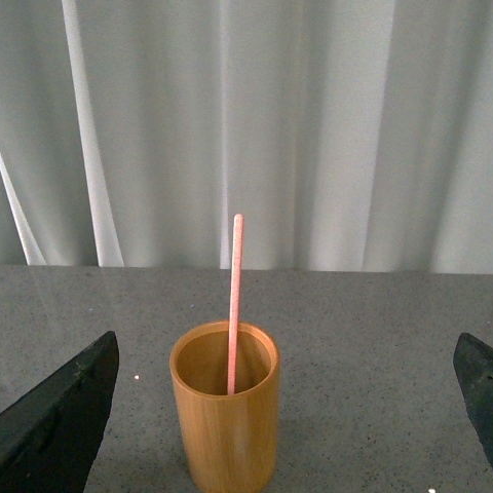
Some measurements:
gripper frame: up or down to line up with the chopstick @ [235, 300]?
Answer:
Down.
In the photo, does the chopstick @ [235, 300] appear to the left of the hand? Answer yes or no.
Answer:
Yes.
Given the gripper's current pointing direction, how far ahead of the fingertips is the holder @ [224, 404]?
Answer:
4.5 inches.
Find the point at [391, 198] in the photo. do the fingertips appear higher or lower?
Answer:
Lower.
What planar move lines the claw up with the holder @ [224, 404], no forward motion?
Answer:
0.9 inches to the left, then 6.3 inches down.
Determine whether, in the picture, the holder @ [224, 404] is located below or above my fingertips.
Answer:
Below.
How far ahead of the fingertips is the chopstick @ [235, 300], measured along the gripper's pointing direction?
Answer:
7.6 inches.
